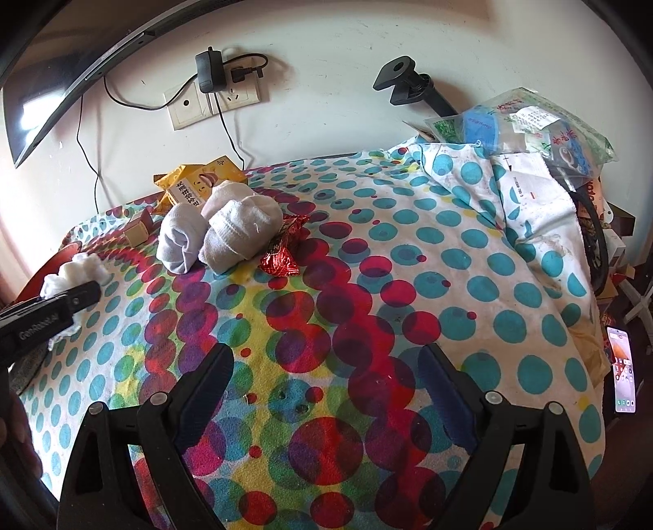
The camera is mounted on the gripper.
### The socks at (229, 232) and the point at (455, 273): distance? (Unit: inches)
Around 6.4 inches, point to point.

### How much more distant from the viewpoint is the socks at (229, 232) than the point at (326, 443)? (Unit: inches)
Roughly 2.7 inches farther from the camera.

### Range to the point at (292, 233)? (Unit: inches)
Estimated at 7.7 inches.

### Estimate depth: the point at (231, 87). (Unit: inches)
11.9 inches, roughly.

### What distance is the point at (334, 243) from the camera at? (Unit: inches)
Estimated at 8.1 inches.

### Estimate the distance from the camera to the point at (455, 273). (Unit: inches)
It's about 6.4 inches away.

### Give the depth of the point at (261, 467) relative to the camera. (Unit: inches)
Estimated at 3.6 inches.

